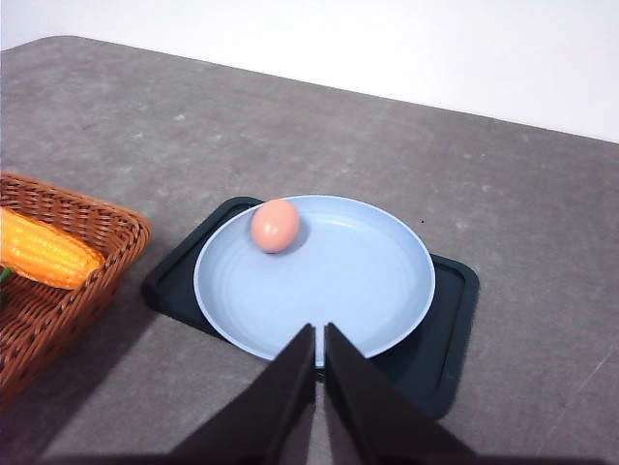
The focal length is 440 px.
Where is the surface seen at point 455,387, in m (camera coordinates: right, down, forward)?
(0.099, 0.112, 0.316)

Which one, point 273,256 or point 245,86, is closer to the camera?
point 273,256

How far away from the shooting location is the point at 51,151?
548mm

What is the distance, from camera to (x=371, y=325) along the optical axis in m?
0.351

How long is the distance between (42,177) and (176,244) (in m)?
0.208

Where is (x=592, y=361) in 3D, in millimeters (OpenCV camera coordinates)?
(216, 103, 346)

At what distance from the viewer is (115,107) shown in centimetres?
64.9

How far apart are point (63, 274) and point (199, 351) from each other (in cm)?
12.0

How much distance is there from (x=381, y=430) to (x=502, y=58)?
0.669 m

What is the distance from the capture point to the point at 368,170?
0.545 meters

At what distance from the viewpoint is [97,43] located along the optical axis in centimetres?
85.2

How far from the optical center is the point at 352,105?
0.690 meters

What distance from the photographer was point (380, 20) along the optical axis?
65.5cm

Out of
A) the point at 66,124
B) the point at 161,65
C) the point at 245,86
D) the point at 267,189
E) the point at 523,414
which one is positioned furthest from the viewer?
the point at 161,65

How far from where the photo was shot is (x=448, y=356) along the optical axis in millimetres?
337

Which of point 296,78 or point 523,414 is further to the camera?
point 296,78

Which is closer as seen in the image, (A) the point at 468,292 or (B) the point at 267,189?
(A) the point at 468,292

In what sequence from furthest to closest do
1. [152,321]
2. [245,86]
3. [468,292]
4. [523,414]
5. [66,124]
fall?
[245,86], [66,124], [468,292], [152,321], [523,414]

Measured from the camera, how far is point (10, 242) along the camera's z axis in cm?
34.6

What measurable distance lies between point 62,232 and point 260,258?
0.163m

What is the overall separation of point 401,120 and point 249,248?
36.0 centimetres

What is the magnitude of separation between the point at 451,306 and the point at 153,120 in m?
0.479

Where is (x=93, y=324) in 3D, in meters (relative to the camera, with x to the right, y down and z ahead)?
(-0.180, 0.074, 0.353)
